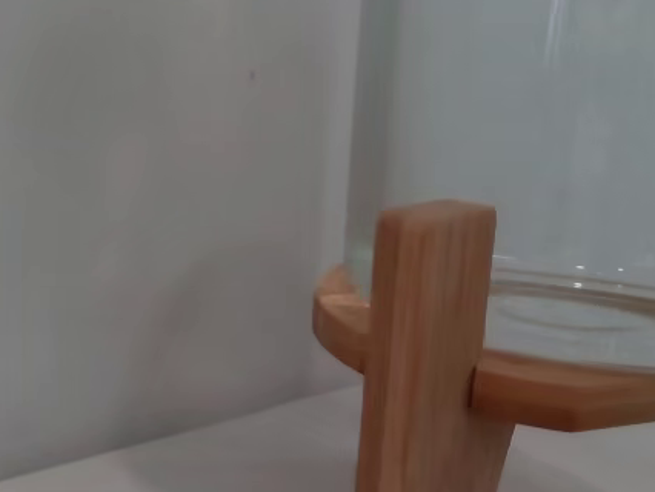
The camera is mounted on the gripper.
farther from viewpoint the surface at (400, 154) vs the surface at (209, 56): The surface at (209, 56).
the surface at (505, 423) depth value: 24.7 cm.
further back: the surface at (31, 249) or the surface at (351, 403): The surface at (351, 403).
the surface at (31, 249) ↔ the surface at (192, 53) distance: 10.6 cm.
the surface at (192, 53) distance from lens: 40.6 cm.
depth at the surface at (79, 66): 37.4 cm.
